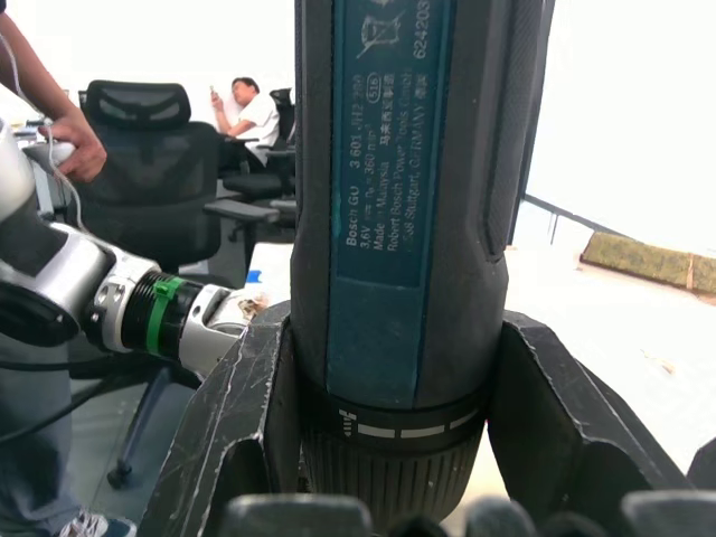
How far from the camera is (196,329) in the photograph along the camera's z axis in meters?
0.282

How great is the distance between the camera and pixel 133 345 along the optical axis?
296 mm

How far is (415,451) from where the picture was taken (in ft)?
0.249

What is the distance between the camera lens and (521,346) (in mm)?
74

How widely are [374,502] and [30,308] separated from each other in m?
0.280

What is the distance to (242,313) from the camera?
28.2cm

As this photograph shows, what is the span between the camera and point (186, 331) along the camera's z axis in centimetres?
28.4

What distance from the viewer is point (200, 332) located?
0.921 ft

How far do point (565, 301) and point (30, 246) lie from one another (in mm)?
526

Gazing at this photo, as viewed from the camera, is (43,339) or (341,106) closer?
(341,106)

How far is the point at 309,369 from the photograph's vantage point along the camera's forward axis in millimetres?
74

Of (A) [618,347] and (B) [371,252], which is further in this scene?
(A) [618,347]

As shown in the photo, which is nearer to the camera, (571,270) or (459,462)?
(459,462)

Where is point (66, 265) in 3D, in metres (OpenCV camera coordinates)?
(-0.192, -0.004, 0.280)

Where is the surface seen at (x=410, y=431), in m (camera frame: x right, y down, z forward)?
(0.008, 0.027, 0.074)

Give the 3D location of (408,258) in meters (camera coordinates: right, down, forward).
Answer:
(0.007, -0.002, 0.063)

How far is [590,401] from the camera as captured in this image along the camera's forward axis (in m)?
0.062

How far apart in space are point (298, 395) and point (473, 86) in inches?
2.31

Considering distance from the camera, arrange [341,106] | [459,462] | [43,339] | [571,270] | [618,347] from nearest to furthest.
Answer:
[341,106], [459,462], [43,339], [618,347], [571,270]

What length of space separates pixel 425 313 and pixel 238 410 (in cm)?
3.0

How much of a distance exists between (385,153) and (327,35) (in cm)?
1.8

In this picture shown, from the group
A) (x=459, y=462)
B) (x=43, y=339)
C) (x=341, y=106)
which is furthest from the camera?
(x=43, y=339)

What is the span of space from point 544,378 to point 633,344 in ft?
1.481
